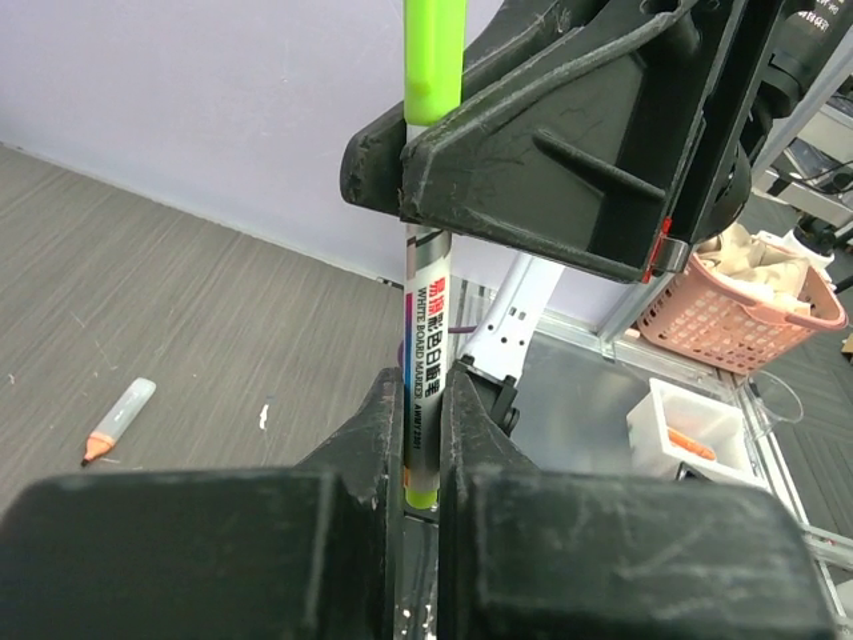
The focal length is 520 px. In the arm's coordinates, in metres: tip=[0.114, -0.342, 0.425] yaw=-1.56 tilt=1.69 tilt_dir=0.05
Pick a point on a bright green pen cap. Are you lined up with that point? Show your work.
Bright green pen cap: pixel (435, 60)
Going straight down, the gripper lands at: (418, 381)
Offset right in the image ≈ -0.022 m, ignoring height (the point only appears right of the landing spot because of the viewpoint)
Offset up in the image ≈ 0.001 m
Image right, in the arm's axes = (cos(yaw), sin(yaw)) = (cos(-1.56), sin(-1.56)) = (0.011, -1.000)
Image up, in the arm's axes = (-sin(yaw), cos(yaw)) = (1.000, 0.011)
Move = offset right × image right + offset up × image up = -0.022 × (0.011, -1.000) + 0.001 × (1.000, 0.011) = (0.001, 0.022) m
Goal = tip + move = (0.114, -0.342) + (0.001, 0.022) = (0.115, -0.320) m
Distance to move = √(0.001² + 0.022²) = 0.022 m
Lined up (within 0.02 m)? 0.022 ≥ 0.02, so no
